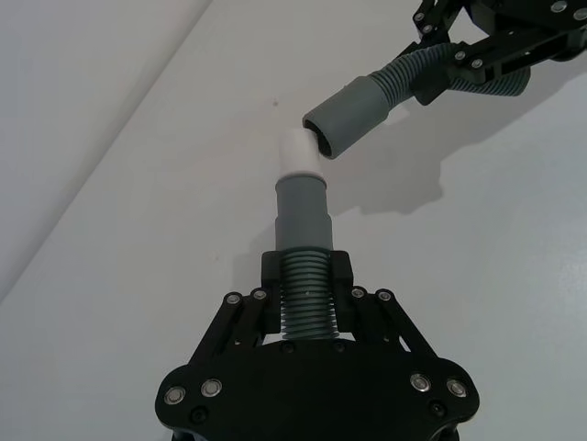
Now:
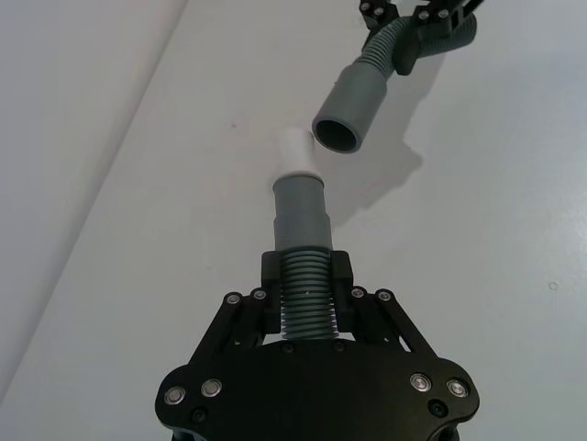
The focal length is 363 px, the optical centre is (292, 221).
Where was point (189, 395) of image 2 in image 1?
on the gripper
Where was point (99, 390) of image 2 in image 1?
[78, 368]
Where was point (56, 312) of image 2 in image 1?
[48, 269]
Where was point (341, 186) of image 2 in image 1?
[383, 204]
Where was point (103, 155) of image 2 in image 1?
[128, 105]
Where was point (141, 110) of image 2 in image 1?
[178, 64]
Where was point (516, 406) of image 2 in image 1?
out of view
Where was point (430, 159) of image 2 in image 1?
[490, 196]
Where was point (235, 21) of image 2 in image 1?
out of view
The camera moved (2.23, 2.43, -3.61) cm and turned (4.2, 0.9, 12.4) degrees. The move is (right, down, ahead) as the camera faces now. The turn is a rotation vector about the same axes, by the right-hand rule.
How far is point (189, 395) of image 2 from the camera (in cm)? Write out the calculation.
In image 1: it moves with the camera, so can't triangulate
Depth ≈ 10.0 cm
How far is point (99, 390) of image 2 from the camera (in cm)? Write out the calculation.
In image 1: (78, 368)
Lens distortion: small
Without the rotation = (78, 368) rotated by (-4.2, -0.9, -12.4) degrees = (103, 447)
Parallax in y = 447 - 390 = 57 px
Pixels from centre = 447 - 221 = 226 px
Depth = (focal length × move down - pixels from centre × move ahead) / parallax = (363 × 2.43 - 226 × (-3.61)) / 57 = (882.09 - (-815.86)) / 57 = 1697.95 / 57 = 29.8 cm
